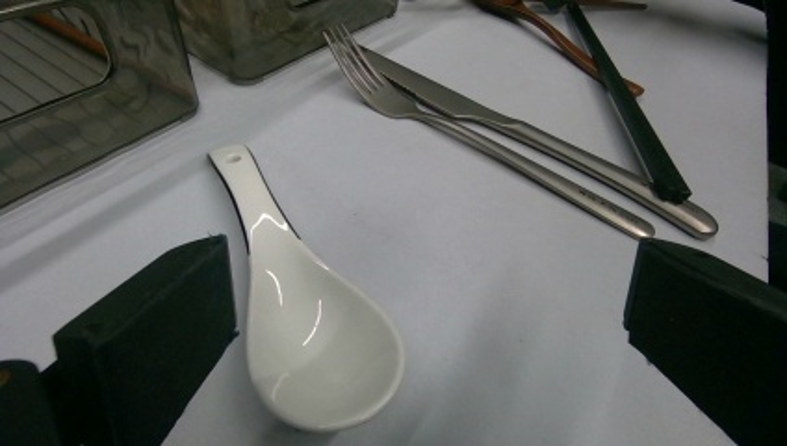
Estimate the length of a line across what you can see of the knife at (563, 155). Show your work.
True size ≈ 20.0 cm
Endpoints: (371, 61), (717, 231)
Apparent size = √((717 − 371)² + (231 − 61)²) = 386 px
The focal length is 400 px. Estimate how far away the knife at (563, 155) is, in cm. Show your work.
Depth = focal length × true size / apparent size = 400 × 20.0 / 386 = 20.7 cm
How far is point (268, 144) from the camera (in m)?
0.191
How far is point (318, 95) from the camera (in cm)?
22.1
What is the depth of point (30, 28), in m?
0.219
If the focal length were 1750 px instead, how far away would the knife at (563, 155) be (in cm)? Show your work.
Depth = focal length × true size / apparent size = 1750 × 20.0 / 386 = 90.7 cm
